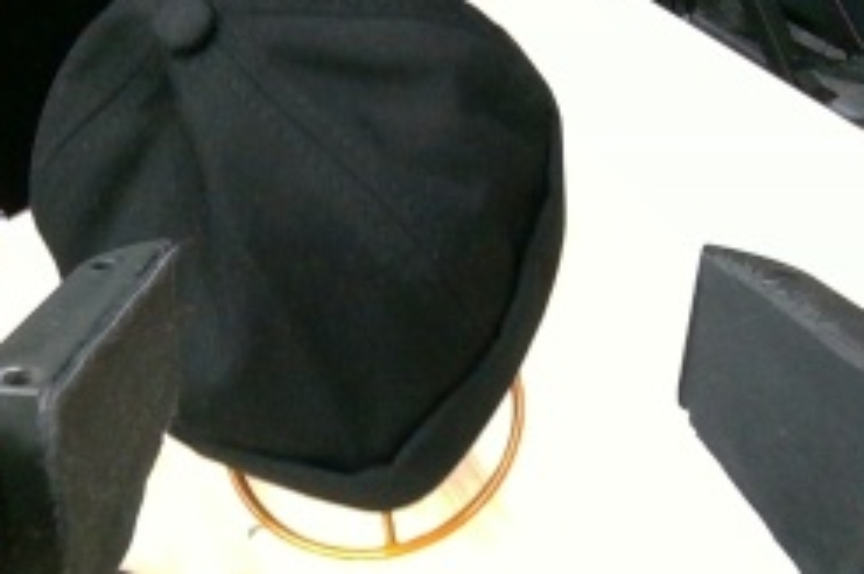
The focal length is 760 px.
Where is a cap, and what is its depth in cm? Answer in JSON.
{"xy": [316, 180], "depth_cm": 19.3}
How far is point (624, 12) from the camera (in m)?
0.569
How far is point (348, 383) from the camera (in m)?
0.203
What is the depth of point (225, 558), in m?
0.368
